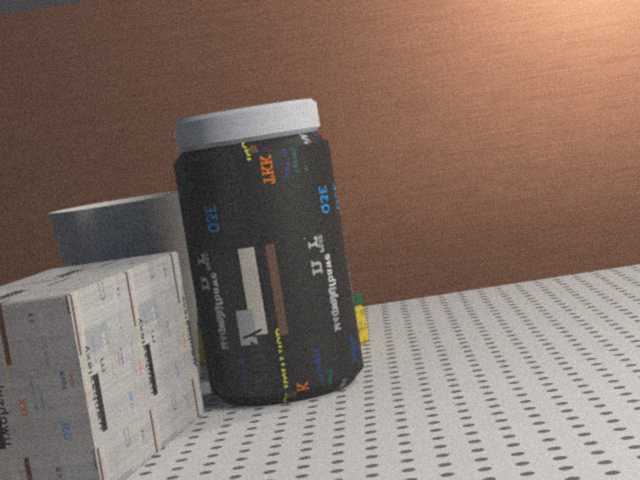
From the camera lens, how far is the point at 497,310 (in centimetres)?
74.8

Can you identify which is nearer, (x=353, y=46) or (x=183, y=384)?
(x=183, y=384)

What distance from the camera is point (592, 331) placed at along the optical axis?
2.093ft

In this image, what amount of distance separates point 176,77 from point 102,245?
519mm

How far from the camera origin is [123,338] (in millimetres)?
505

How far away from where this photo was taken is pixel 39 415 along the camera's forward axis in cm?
46.8

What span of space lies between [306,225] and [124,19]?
604 mm

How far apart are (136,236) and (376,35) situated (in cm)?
53.8

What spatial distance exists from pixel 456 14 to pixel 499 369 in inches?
23.36

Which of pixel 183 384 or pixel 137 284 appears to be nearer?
pixel 137 284

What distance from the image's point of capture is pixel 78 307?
46.7cm

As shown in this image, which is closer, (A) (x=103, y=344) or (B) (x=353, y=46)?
(A) (x=103, y=344)

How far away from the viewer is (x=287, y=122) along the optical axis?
1.886 ft

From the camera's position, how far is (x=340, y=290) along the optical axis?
0.590 meters

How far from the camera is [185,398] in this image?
56.6 centimetres

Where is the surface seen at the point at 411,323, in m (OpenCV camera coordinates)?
(0.053, 0.048, 0.750)

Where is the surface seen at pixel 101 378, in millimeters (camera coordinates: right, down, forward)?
(-81, 51, 479)
